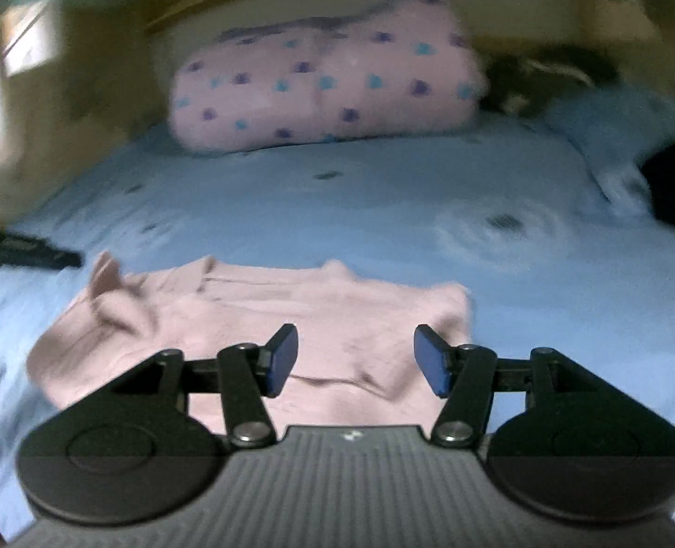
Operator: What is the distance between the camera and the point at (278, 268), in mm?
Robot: 401 mm
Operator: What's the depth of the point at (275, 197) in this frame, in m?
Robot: 0.604 m
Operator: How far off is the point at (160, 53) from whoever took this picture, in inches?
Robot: 51.7 in
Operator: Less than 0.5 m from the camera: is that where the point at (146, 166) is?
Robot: No
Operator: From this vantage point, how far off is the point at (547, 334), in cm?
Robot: 24.5 cm
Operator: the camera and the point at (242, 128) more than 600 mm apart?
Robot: Yes
